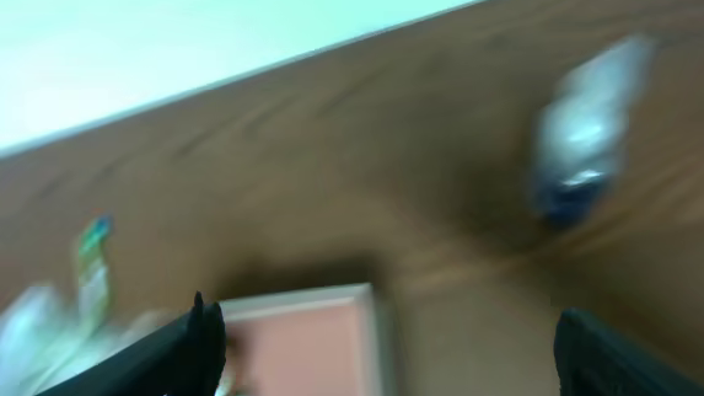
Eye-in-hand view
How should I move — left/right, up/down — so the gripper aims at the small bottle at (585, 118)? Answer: 136 mm to the right; 2 mm up.
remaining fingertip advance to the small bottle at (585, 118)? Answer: 203 mm.
